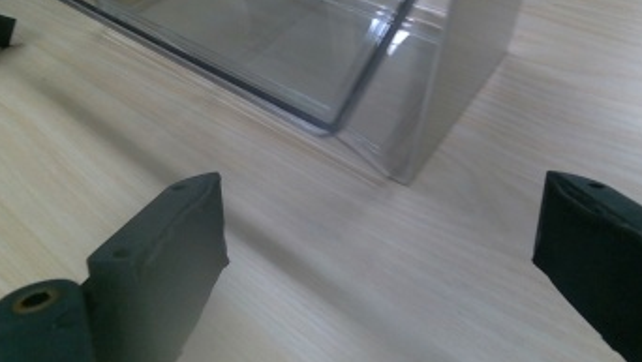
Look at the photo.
**Please tell me the depth of point x=530, y=267 as seen from the camera.**
173 millimetres.

**What distance separates point x=154, y=287 from the camera?**
69 millimetres.

**Measured from the camera, is point x=594, y=276 farther than point x=520, y=47? (Y/N)**
N.

**What's the camera's distance to point x=25, y=302?**
63 millimetres.

**how far is it point x=36, y=212 to point x=530, y=267**
243 millimetres.

**I'd like the distance from the camera to point x=36, y=212.**
219 millimetres.

**Compute the depth of point x=29, y=164 in camera coordinates.**
240 millimetres.

